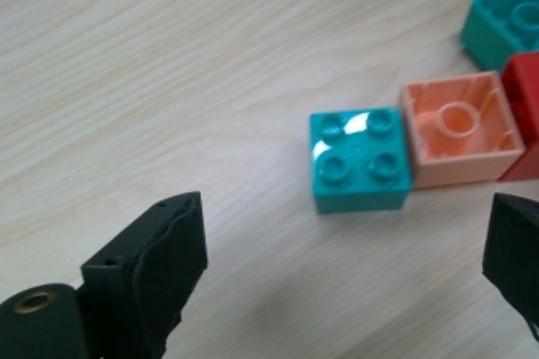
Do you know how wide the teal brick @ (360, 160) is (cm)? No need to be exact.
Roughly 3cm.
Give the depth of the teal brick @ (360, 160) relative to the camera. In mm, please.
Roughly 117mm.
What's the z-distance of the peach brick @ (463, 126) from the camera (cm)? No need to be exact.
Roughly 12cm.
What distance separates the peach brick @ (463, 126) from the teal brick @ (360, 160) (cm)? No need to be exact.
Roughly 4cm.
